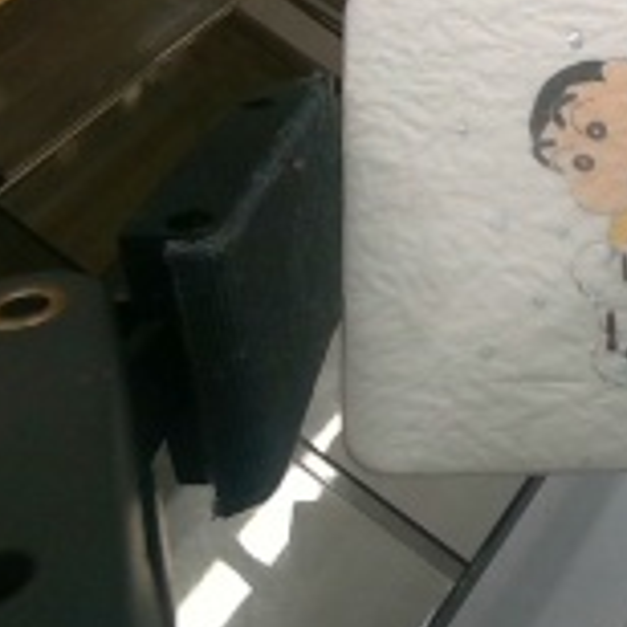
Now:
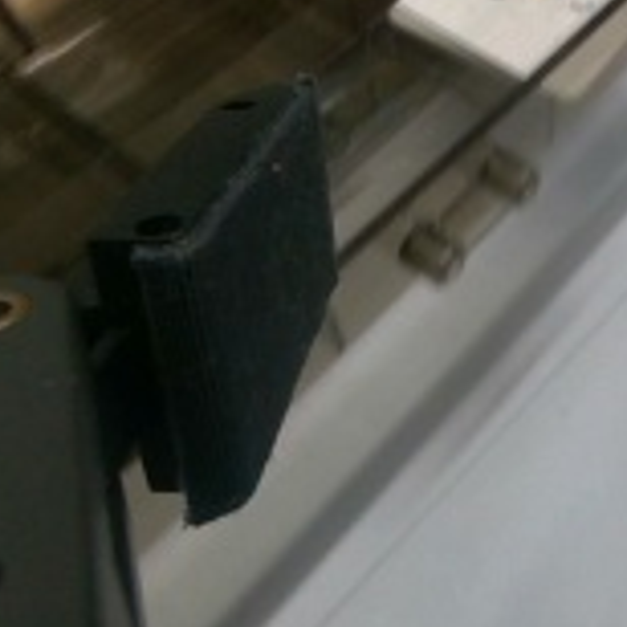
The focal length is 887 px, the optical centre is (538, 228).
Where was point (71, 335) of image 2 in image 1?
on the gripper
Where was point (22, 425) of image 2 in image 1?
on the gripper
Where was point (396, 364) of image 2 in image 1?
out of view
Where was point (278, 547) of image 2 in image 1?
out of view
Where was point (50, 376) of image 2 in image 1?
on the gripper
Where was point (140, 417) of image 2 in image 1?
on the gripper
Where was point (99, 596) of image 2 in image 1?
on the gripper
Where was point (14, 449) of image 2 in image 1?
on the gripper
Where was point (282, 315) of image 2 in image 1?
on the gripper
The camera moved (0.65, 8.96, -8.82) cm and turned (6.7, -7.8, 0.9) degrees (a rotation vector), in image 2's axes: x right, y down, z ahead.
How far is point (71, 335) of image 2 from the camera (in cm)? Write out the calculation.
Same point in image 1: it moves with the camera, so can't triangulate
Depth ≈ 7.1 cm
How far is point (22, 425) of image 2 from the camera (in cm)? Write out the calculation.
Same point in image 1: it moves with the camera, so can't triangulate
Depth ≈ 6.2 cm
